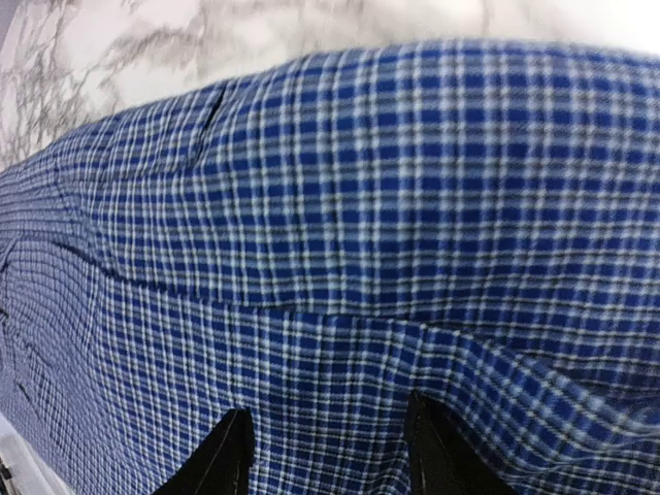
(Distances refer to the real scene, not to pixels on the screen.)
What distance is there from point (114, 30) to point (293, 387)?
8.70 inches

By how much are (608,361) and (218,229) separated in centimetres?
12.4

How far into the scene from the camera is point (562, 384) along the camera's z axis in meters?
0.068

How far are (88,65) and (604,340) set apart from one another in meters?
0.290

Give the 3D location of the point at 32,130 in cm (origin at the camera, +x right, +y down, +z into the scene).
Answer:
(-25.1, -9.9, 22.6)

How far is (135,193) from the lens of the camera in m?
0.133

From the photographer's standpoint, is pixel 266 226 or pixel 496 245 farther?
pixel 266 226

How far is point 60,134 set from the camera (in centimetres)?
19.5

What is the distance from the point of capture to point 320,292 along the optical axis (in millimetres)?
103

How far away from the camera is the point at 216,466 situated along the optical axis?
0.065 m

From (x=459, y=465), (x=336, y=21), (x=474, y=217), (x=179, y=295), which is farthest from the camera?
(x=179, y=295)

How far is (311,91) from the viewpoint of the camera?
0.302ft

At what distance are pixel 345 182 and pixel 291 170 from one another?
0.017 m

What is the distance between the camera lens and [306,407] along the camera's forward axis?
0.352 ft

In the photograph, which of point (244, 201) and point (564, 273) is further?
point (244, 201)

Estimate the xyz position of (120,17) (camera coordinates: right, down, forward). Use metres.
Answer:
(-0.125, -0.141, 0.164)

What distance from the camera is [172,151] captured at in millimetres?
123

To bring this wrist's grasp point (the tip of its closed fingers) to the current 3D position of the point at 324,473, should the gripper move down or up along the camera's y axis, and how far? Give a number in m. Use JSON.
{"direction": "down", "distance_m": 0.028}

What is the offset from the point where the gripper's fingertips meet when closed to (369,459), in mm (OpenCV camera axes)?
(15, 19, 8)

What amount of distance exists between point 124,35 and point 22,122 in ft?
0.629

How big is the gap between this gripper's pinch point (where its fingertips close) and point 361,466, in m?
0.027

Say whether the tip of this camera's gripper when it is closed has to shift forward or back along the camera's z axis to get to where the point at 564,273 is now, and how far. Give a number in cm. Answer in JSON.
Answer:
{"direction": "back", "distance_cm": 1.9}

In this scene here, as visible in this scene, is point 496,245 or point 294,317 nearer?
point 496,245

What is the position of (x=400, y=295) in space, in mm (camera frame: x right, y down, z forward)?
(21, 14, 94)

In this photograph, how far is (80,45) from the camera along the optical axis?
187mm

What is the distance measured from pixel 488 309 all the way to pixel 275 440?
0.083 m

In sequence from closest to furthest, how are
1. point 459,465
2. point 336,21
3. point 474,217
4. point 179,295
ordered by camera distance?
point 459,465, point 474,217, point 336,21, point 179,295
